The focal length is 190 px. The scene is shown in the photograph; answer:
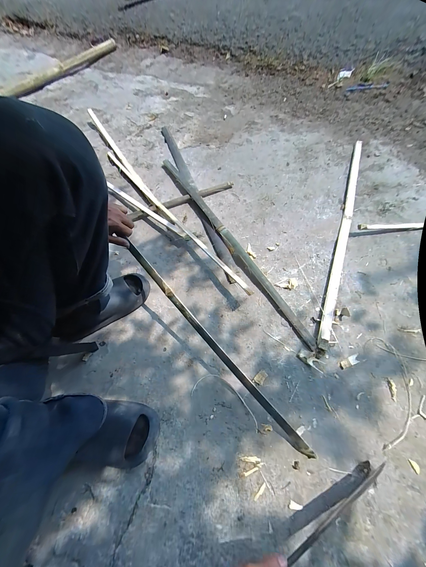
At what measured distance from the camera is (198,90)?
1257 millimetres

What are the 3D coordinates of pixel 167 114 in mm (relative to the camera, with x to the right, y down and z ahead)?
(-268, -1002, 1142)

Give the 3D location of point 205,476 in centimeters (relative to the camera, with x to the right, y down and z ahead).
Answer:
(-1.5, 42.5, 42.6)

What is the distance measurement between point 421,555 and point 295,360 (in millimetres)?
382

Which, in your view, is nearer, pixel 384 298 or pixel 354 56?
pixel 384 298

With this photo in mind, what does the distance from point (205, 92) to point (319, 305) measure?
5.094 ft

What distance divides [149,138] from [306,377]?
127.2cm

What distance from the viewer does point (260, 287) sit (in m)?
0.605

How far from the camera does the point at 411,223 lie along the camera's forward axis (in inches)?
27.61

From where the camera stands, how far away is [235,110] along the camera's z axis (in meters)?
1.130

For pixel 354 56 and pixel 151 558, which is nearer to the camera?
pixel 151 558

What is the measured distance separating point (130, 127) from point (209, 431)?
4.739 feet

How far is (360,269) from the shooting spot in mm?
634

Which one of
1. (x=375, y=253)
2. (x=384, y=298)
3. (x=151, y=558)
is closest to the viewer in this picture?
(x=151, y=558)

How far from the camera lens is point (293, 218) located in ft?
2.390

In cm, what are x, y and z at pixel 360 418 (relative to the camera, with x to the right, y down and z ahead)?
(35.0, 32.0, 45.8)

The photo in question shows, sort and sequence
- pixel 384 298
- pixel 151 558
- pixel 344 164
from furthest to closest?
pixel 344 164 → pixel 384 298 → pixel 151 558

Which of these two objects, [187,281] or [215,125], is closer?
[187,281]

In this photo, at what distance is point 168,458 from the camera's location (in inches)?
17.34

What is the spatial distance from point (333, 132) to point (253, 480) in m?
1.413

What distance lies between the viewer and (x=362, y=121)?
3.278 ft

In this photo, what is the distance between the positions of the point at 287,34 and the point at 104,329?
1.987 metres

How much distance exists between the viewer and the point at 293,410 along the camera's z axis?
18.75 inches
